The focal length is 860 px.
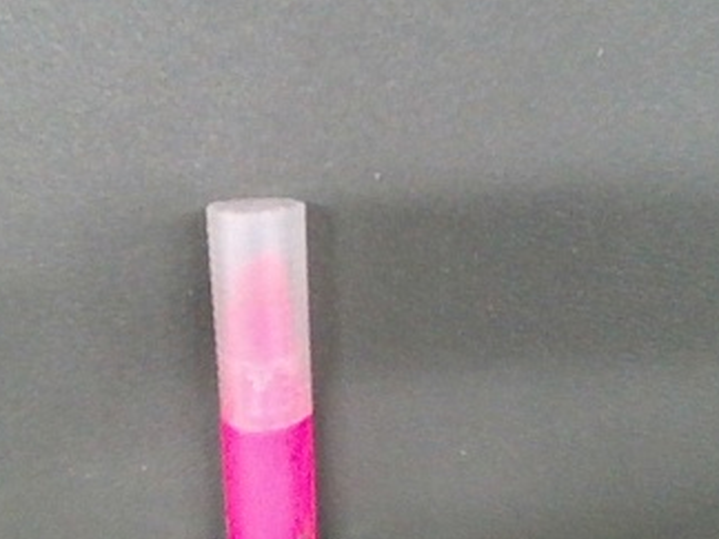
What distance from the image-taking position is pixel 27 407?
0.146 meters

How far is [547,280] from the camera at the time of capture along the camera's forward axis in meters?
0.146

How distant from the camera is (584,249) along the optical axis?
14.5 cm

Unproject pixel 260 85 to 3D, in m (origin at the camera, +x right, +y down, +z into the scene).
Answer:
(-0.016, -0.029, 0.136)

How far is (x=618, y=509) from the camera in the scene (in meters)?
0.155

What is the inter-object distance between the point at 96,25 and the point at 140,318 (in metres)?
0.047

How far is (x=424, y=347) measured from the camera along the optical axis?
14.7cm

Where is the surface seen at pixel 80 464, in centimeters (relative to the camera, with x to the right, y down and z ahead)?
(-4.9, 3.5, 14.9)

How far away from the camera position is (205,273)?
0.142 m

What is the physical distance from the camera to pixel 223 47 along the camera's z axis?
135 millimetres

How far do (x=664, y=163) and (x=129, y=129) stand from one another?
86 millimetres

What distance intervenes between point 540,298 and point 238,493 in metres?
0.060

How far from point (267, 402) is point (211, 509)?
0.100 feet

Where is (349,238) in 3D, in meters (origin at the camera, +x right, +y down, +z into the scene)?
(-0.002, -0.005, 0.142)

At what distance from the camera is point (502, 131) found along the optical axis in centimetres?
14.0

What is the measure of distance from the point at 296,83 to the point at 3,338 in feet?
0.214

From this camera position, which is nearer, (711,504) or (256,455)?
(256,455)

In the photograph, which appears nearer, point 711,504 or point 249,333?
point 249,333

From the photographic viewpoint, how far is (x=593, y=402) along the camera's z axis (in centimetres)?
15.1

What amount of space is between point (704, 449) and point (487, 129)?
2.74 inches
